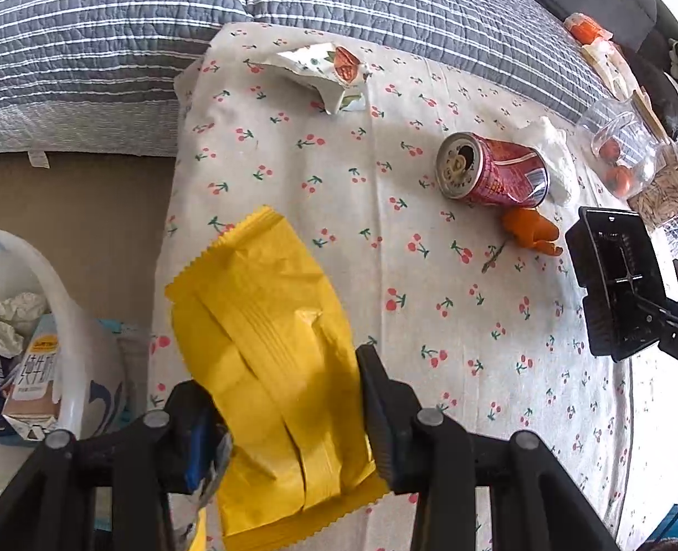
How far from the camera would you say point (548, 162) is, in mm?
262 mm

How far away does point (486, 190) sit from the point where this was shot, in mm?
207 mm

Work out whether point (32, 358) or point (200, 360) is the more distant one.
Point (32, 358)

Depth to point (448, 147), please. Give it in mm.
228 mm

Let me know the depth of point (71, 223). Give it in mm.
429 mm

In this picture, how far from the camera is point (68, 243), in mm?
419 mm

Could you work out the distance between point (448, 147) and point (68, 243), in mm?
548 mm

